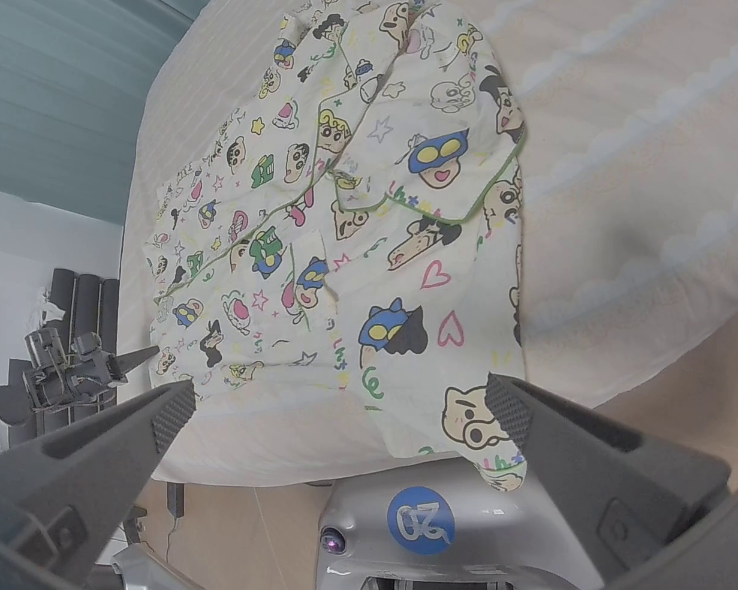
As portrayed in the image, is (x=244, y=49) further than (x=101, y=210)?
No

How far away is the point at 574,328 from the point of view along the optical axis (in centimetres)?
17.2

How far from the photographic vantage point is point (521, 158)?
0.188 meters

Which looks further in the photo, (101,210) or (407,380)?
(101,210)

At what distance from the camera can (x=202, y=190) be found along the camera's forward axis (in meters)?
0.420

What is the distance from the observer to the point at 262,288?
31.5 centimetres

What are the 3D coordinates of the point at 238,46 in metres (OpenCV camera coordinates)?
(-0.267, -0.512, 0.478)

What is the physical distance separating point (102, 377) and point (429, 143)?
503 millimetres

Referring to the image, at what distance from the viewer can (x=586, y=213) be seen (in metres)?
0.165

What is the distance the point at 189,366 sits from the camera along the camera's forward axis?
38.3cm

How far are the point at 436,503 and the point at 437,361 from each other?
0.308 m

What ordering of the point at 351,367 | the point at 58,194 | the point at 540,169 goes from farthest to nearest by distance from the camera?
the point at 58,194 → the point at 351,367 → the point at 540,169

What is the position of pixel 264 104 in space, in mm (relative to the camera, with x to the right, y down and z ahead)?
(-139, -252, 347)

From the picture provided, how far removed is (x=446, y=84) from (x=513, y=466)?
0.909ft

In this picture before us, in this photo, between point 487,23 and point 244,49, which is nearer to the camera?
point 487,23

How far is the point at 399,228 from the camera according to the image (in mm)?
222

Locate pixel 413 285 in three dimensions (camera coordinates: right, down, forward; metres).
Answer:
(0.031, -0.006, 0.216)

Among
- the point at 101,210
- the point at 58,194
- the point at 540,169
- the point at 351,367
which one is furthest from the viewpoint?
the point at 101,210

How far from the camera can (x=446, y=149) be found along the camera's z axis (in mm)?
188

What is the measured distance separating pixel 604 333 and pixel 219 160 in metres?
0.478

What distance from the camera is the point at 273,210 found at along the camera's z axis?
312 millimetres

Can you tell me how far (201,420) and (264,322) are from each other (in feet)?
0.603

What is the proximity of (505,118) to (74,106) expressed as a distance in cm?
204.9
